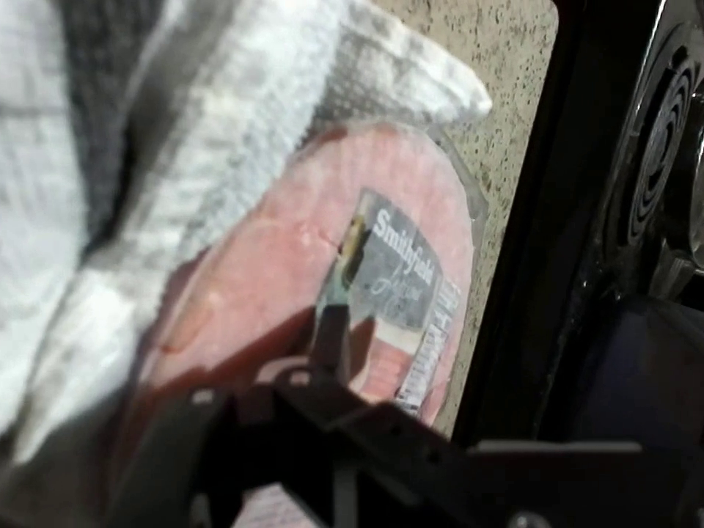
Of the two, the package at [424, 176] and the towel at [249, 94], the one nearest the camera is the towel.
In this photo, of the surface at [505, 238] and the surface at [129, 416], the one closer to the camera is the surface at [129, 416].
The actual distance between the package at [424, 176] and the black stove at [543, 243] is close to 16.6 cm.
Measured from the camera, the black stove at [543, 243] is 33.8 cm away.
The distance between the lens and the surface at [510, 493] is 7.4 cm.
